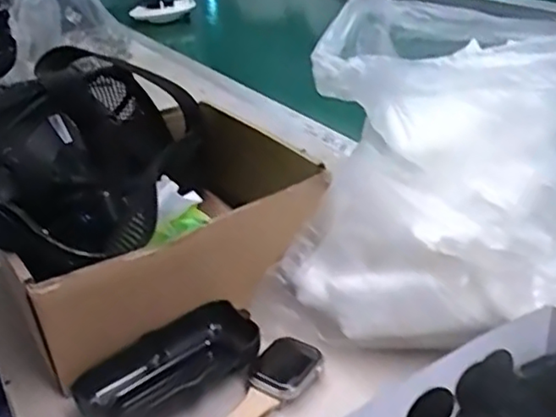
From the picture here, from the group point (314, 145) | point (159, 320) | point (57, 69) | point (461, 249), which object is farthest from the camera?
point (314, 145)

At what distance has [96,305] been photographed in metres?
0.36

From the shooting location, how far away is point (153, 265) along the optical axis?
0.37 metres

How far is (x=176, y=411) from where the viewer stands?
369mm

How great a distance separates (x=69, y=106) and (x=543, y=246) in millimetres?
360

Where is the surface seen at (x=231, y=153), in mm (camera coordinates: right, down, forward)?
(-44, -52, 601)

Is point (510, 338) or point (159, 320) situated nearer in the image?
point (510, 338)

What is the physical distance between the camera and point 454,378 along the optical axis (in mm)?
339

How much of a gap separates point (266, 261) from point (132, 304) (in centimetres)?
9.1

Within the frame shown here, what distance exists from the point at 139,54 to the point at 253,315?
68.7cm

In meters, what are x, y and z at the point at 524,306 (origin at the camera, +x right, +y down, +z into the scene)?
(0.138, 0.055, 0.365)

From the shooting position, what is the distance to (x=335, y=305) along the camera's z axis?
388 millimetres

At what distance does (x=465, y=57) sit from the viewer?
0.34 meters

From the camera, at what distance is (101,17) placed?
3.201ft

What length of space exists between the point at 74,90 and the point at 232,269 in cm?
20.9

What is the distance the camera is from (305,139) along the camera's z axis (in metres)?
0.68

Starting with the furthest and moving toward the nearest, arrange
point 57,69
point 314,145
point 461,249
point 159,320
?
point 314,145
point 57,69
point 159,320
point 461,249

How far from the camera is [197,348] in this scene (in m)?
0.40

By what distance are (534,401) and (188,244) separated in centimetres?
20.6

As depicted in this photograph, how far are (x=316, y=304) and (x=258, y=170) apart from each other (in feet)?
0.81

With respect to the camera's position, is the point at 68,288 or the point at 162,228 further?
the point at 162,228

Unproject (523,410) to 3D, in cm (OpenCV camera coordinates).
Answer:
(12.3, 10.2, 32.8)

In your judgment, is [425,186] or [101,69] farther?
[101,69]
